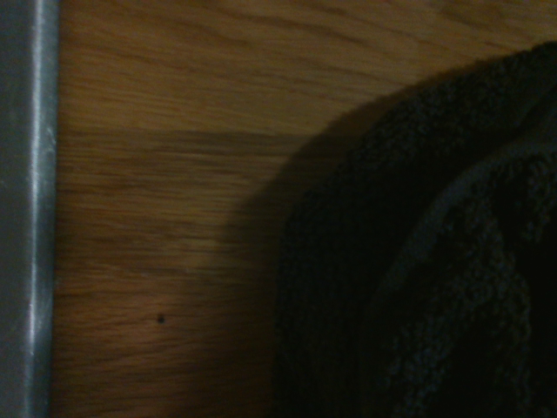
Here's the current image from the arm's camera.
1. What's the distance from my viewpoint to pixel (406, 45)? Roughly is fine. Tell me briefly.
Around 0.18 m.
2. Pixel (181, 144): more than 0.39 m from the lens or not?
Nope
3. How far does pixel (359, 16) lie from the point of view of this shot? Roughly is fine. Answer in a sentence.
That's 0.18 m.
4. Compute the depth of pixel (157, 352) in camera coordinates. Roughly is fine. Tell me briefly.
Around 0.17 m.
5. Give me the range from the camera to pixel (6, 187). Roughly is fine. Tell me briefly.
0.16 m from the camera.
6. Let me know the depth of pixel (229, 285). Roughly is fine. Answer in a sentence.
I'd estimate 0.18 m.
